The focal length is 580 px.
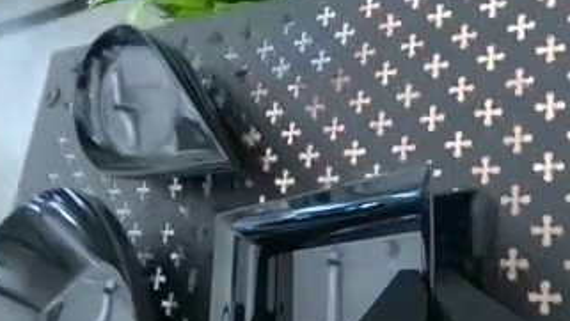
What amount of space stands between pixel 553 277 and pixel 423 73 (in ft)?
0.221

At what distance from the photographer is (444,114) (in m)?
0.151

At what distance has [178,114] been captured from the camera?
0.201 metres

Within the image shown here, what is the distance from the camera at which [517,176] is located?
132 millimetres

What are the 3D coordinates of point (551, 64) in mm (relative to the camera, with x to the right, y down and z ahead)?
(66, -24, 136)

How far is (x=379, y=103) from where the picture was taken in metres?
0.165

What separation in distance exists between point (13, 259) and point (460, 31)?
0.165m

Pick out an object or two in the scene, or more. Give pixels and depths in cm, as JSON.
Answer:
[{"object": "square plate", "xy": [320, 293], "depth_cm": 13.3}]

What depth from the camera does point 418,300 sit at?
85 millimetres

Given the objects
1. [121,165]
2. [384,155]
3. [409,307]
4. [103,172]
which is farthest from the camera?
[103,172]

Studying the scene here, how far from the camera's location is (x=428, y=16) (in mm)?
164

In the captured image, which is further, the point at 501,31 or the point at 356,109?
the point at 356,109

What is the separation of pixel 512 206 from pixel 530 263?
15 millimetres

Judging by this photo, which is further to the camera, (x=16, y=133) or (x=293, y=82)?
(x=16, y=133)

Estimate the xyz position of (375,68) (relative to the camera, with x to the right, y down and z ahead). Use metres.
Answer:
(0.027, -0.027, 0.170)

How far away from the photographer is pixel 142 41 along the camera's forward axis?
21.2 centimetres

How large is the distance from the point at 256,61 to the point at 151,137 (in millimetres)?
45

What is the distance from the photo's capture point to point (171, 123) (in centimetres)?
20.3
